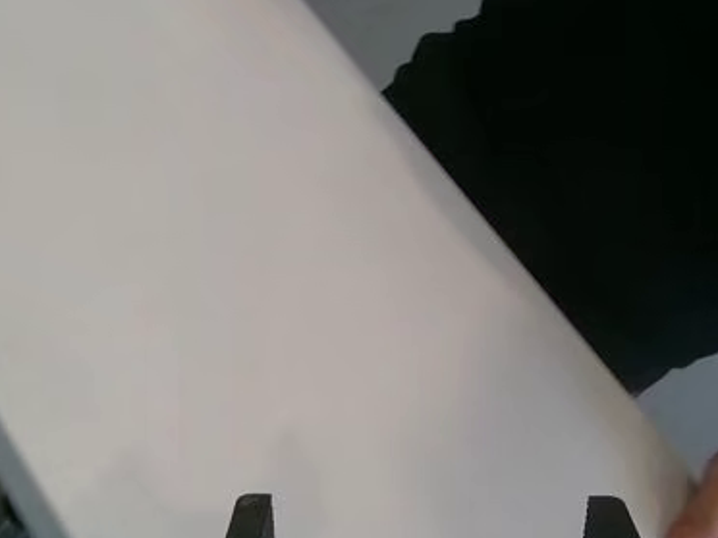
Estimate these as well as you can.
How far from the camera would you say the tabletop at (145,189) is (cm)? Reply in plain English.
The tabletop at (145,189) appears at a camera distance of 32.7 cm.
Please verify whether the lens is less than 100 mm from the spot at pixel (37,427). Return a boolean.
False
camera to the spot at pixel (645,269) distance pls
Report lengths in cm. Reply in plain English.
The camera sees the spot at pixel (645,269) at a depth of 58.1 cm.
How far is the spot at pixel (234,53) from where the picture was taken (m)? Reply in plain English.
The z-distance from the camera to the spot at pixel (234,53) is 0.468 m.
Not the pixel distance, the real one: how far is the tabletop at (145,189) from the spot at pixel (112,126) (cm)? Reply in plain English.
The 3D distance between the tabletop at (145,189) and the spot at pixel (112,126) comes to 3.8 cm.
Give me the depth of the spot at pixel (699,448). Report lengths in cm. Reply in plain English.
The spot at pixel (699,448) is at a depth of 134.1 cm.
